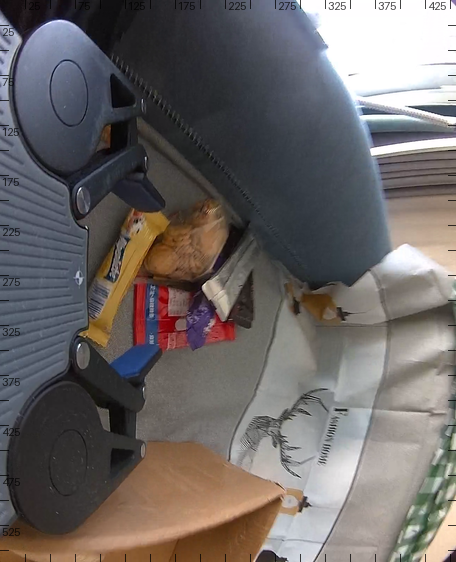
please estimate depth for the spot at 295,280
0.469 m
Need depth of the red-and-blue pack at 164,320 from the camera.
0.233 m
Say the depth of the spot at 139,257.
0.205 m
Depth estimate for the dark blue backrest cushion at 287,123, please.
0.190 m
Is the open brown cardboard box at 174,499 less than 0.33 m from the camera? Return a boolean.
true
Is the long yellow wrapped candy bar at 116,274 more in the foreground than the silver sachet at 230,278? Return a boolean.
true
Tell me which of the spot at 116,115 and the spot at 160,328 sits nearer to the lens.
the spot at 116,115
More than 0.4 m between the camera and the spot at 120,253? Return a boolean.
false
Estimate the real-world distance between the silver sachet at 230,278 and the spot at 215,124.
0.144 m
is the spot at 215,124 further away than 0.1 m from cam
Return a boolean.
true
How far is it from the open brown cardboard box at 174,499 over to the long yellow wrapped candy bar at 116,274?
0.174 m
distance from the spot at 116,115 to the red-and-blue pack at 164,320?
0.190 m
